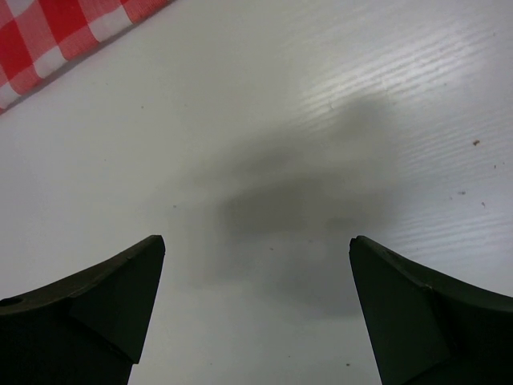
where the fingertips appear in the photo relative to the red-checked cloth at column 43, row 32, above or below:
below
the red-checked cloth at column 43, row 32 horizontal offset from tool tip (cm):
left by 14.7
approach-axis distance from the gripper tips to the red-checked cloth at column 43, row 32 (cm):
14.7
